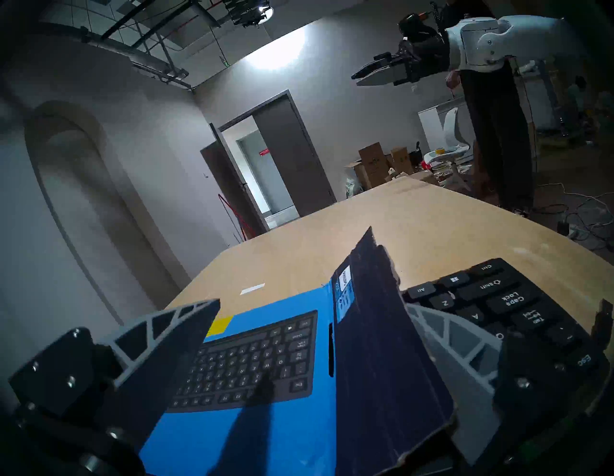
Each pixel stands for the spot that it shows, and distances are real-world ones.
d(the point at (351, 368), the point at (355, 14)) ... 5018mm
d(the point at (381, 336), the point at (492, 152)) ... 1814mm
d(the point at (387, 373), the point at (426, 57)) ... 462mm
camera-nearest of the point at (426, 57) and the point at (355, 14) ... the point at (426, 57)
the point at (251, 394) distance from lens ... 130mm
